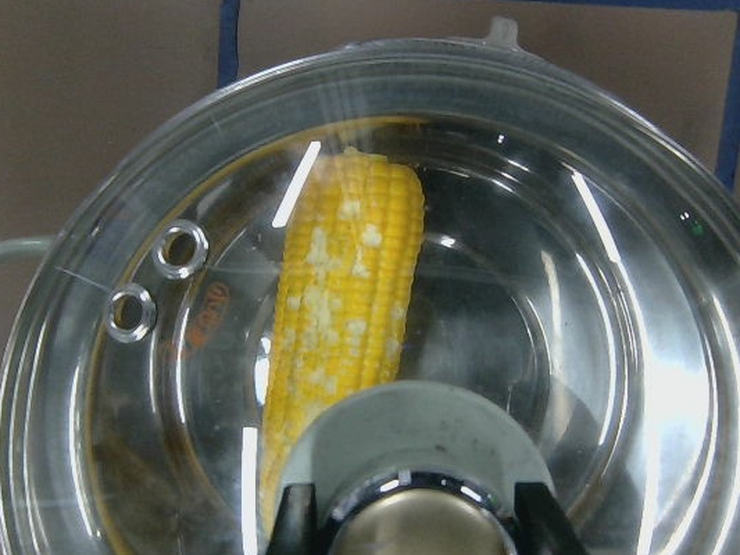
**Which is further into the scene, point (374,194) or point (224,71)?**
Point (224,71) sits farther back.

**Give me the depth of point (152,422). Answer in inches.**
I'd estimate 9.3 inches.

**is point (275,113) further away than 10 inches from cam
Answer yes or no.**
No.

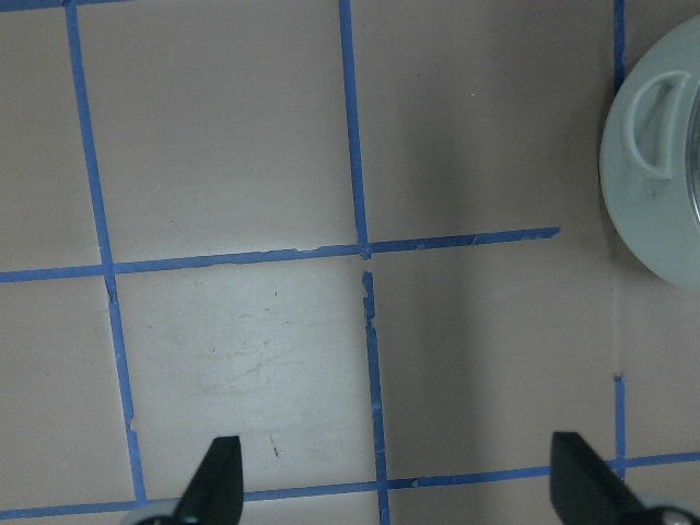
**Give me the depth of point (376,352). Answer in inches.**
I'd estimate 19.3 inches.

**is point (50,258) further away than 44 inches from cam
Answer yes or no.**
No.

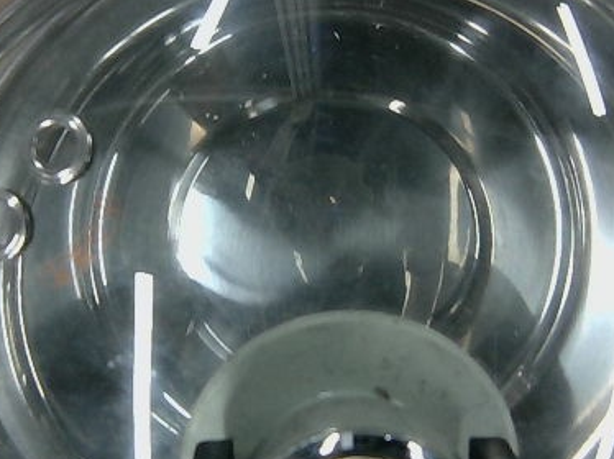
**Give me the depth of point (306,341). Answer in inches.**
I'd estimate 6.3 inches.

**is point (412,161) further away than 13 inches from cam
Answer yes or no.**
No.

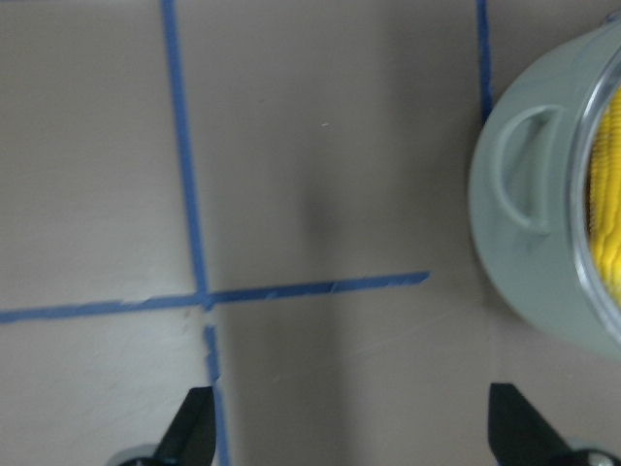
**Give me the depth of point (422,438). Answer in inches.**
I'd estimate 15.3 inches.

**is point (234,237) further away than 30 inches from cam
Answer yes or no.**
No.

